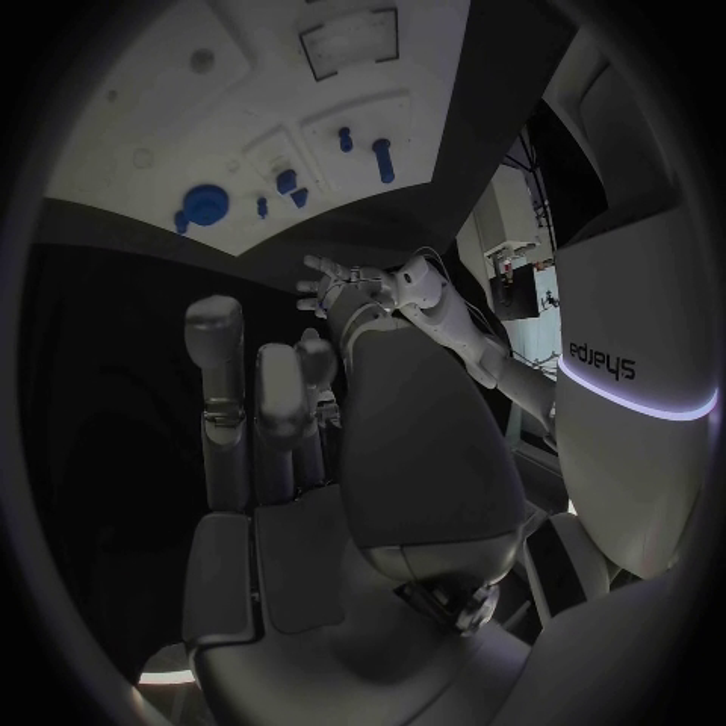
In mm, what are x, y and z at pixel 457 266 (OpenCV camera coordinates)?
(742, -569, 1348)

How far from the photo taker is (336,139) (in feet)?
0.560

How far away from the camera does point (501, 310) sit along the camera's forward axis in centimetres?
156.1

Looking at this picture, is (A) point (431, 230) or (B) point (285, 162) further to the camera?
(A) point (431, 230)

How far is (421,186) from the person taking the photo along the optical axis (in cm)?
29.0

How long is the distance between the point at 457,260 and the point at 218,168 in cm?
155.4

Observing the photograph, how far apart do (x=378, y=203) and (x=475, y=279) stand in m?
1.445

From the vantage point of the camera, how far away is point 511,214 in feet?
3.737

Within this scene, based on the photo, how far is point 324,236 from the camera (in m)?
0.397

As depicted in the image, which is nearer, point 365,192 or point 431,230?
point 365,192

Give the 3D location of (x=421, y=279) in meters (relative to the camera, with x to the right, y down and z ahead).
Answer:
(0.128, -0.135, 0.389)

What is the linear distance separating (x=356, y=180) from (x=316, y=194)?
0.059 meters

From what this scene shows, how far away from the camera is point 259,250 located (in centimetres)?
36.3

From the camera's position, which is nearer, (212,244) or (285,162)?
(285,162)

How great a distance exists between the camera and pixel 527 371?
0.416m

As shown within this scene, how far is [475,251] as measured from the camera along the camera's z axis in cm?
141.1

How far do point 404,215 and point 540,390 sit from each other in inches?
17.90

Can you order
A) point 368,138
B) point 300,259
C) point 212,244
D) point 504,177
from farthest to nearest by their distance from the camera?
point 504,177
point 300,259
point 212,244
point 368,138

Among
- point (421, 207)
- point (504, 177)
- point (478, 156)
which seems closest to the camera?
point (478, 156)

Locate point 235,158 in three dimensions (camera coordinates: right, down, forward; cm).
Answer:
(-13.0, -17.3, 15.0)

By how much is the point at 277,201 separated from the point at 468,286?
5.012 ft

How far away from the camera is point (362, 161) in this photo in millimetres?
211

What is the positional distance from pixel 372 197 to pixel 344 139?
0.154 metres
